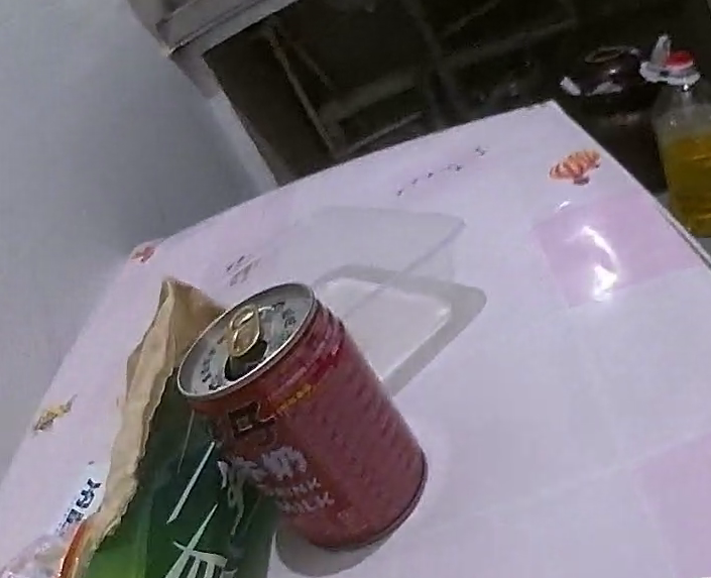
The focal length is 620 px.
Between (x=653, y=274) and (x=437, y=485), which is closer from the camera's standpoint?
(x=437, y=485)

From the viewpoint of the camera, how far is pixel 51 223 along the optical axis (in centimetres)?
77.1

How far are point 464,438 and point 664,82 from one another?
3.151 ft

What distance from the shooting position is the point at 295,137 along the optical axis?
161.4 centimetres

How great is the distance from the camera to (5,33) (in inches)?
30.27

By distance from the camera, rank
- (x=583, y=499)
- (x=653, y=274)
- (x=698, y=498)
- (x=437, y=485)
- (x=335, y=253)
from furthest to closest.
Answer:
(x=335, y=253), (x=653, y=274), (x=437, y=485), (x=583, y=499), (x=698, y=498)

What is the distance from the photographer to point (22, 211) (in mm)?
723

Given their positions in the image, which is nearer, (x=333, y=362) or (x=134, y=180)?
(x=333, y=362)

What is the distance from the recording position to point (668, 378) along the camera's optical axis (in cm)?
22.4

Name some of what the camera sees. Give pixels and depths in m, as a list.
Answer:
- pink counter [653, 497]: 0.184 m
- red can [305, 417]: 0.205 m

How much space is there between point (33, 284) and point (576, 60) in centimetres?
128.9

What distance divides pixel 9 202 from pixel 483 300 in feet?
2.137

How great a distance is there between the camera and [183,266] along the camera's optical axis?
0.660 m

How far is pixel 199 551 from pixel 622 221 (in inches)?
11.04

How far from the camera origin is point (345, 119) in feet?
5.819

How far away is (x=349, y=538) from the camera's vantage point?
0.750 ft

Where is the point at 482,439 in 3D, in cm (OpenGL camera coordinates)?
(5.2, -6.2, -24.7)

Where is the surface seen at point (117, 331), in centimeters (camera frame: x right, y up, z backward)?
(-24.8, -3.3, -61.3)
